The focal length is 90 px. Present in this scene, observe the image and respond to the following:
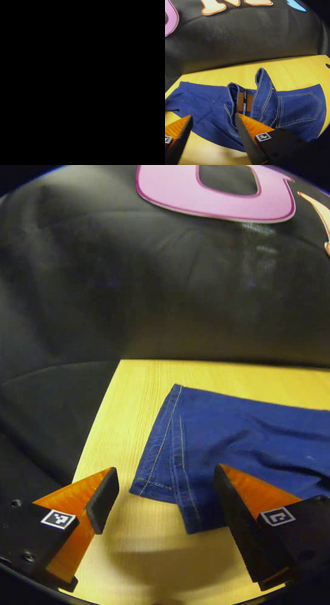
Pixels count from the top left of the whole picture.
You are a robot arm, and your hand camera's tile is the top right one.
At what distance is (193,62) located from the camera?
17.36 inches

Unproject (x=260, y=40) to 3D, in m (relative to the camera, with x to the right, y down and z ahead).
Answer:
(0.077, -0.217, 0.380)

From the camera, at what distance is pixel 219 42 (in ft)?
1.218

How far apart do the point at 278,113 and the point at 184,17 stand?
572 mm

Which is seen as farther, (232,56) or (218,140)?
(232,56)

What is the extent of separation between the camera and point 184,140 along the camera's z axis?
0.196 ft

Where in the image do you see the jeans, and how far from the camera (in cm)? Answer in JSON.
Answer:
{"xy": [203, 107], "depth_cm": 25.6}

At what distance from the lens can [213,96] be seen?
298mm

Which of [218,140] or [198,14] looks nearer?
[218,140]

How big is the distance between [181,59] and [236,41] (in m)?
0.359

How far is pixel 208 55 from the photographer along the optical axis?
41.8 centimetres

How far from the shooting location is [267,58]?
1.500 feet

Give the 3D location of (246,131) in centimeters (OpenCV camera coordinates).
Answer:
(0.5, 6.6, 9.3)

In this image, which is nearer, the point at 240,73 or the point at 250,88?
the point at 250,88

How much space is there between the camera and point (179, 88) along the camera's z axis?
0.348 meters

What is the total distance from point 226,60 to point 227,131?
39.0cm

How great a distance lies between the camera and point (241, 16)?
0.285 metres

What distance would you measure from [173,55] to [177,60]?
0.049 metres
